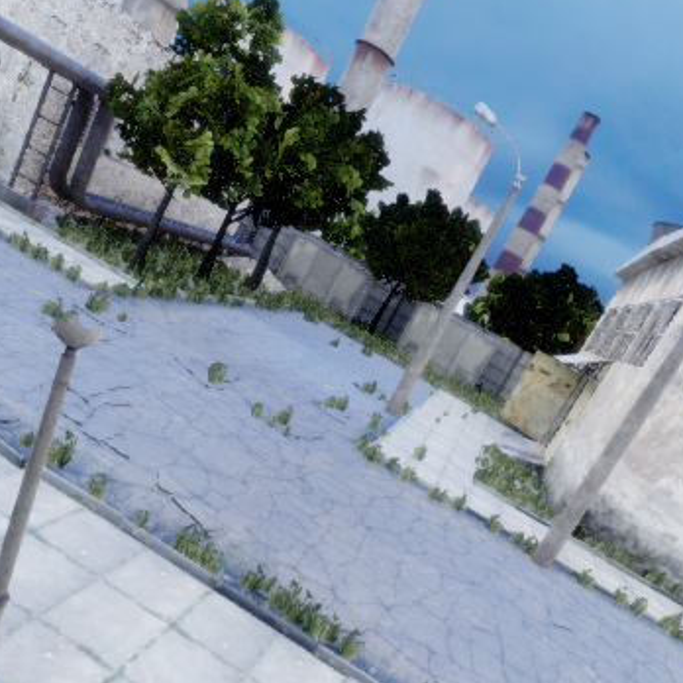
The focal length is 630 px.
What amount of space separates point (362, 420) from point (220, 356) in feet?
15.3

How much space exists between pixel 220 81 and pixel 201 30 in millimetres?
1968

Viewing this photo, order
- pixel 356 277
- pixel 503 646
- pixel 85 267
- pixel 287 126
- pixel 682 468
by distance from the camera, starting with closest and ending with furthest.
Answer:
pixel 503 646 < pixel 682 468 < pixel 85 267 < pixel 287 126 < pixel 356 277

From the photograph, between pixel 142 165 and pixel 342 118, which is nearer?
pixel 142 165

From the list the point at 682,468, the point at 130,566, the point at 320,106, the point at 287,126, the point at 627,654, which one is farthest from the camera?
the point at 320,106

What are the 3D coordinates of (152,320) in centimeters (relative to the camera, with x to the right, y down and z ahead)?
(-536, -47, 1829)

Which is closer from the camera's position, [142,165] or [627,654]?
[627,654]

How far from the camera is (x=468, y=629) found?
9.84 m

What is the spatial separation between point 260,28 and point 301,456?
47.9 feet

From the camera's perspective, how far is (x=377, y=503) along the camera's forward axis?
13275 millimetres

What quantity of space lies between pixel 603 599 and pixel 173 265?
21.6m

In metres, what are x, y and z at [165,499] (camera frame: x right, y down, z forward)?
(-2.62, 2.40, 9.28)

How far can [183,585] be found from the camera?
24.7ft

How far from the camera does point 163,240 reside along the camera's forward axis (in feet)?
107

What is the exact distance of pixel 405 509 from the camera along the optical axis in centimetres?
1374

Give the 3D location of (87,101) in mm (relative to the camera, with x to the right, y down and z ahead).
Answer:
(-9144, -8499, 24354)

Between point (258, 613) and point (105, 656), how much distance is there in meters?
2.09

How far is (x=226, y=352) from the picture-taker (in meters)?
19.1

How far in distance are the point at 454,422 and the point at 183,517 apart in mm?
18836

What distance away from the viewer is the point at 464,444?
2330 centimetres

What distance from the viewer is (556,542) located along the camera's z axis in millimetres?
14340

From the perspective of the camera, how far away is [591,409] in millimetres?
22930

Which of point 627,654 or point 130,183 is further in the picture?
point 130,183
